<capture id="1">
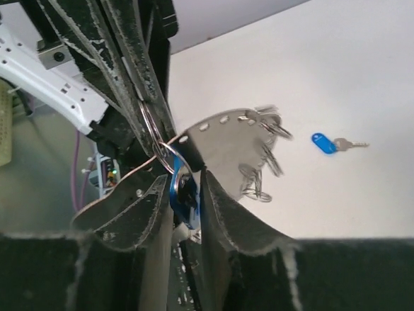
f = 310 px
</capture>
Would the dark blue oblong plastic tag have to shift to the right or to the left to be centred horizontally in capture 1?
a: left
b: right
a
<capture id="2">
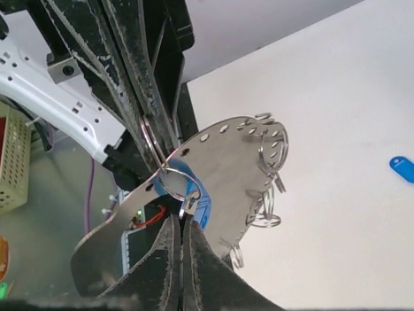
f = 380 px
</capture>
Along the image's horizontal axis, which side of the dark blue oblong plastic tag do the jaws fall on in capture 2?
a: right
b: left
b
